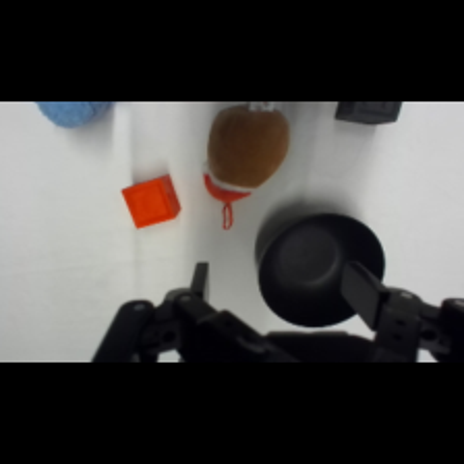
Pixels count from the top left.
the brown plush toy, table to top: 83 mm.
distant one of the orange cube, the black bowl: The black bowl.
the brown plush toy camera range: 276 mm.
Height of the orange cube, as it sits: 52 mm.
